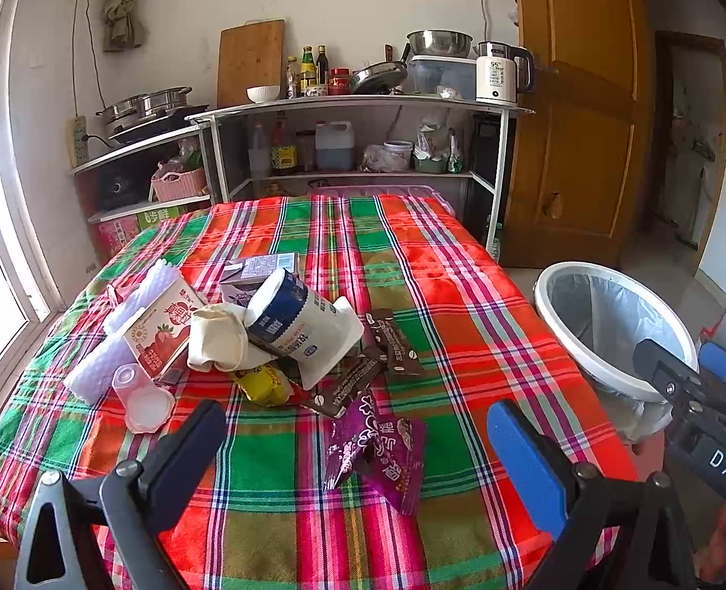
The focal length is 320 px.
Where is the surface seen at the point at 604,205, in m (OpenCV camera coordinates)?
(1.157, -0.444, 1.155)

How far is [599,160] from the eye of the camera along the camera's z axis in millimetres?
1038

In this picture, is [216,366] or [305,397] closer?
[216,366]

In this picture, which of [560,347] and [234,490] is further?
[560,347]

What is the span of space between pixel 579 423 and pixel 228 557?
0.25 metres

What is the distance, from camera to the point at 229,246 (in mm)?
423

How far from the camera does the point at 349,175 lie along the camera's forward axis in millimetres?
1261

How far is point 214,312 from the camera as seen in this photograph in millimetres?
182

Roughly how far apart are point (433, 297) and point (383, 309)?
5.4 cm

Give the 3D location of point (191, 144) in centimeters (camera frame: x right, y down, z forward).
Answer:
(-62.3, -56.1, 94.8)

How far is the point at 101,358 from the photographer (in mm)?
197

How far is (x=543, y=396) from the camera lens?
20.7cm

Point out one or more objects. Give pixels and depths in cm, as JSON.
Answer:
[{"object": "plaid table", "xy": [463, 285], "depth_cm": 33.1}]

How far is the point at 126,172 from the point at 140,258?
1.00 metres

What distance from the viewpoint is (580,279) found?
37.8cm

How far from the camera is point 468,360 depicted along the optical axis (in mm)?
242

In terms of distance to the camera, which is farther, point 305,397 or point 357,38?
point 357,38

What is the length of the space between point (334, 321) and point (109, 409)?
20.5cm
